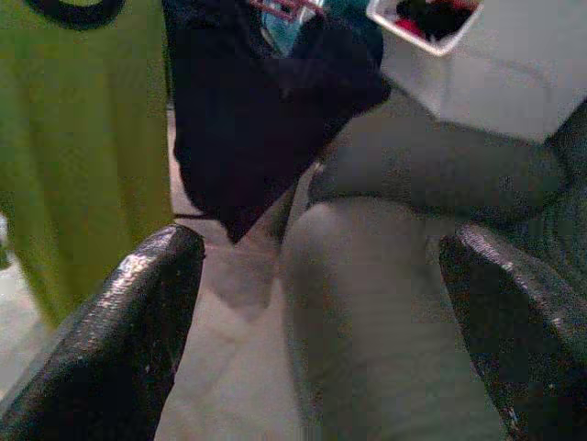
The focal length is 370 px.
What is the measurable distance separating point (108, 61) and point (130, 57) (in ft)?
0.124

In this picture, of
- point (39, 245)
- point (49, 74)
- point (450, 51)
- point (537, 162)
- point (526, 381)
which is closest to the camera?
point (526, 381)

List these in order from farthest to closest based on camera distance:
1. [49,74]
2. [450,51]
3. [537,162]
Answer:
[537,162] > [450,51] > [49,74]

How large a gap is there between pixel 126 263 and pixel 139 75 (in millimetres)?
543

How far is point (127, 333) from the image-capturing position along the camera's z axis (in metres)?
0.060

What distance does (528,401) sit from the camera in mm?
67

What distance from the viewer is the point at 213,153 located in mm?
546

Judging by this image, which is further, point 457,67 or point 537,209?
point 537,209

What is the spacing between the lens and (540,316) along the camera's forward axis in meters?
0.065

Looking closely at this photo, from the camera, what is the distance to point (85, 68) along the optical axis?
45.1 cm

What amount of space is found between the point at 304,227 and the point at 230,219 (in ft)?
0.424

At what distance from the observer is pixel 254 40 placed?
0.447m

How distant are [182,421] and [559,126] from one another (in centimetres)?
103.1

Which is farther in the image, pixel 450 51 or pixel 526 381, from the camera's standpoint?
pixel 450 51

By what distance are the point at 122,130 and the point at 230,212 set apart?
20.3cm

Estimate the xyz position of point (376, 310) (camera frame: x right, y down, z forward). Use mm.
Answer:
(115, 131, 520)

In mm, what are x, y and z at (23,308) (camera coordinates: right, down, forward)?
(-618, 208, 847)

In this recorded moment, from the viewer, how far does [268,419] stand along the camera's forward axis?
81.1 centimetres

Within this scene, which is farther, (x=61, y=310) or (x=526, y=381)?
(x=61, y=310)

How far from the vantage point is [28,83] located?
1.319ft

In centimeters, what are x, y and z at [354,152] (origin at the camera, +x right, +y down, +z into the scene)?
(10.1, -10.7, 62.3)

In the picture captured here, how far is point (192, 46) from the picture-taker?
471mm

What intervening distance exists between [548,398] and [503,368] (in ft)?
0.041
